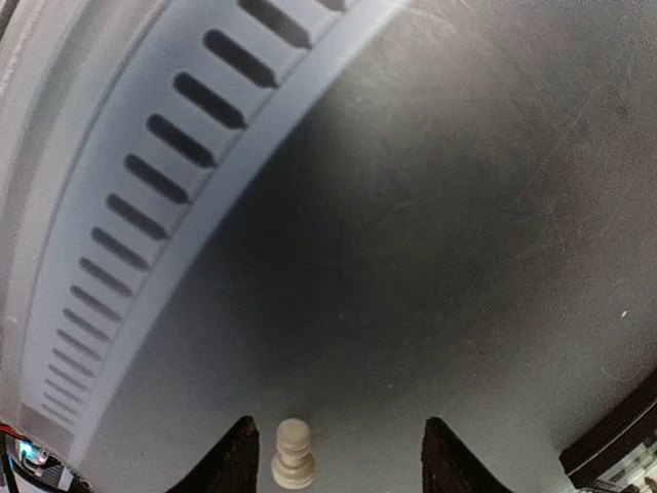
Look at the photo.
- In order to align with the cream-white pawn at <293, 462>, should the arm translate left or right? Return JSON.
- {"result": "left"}
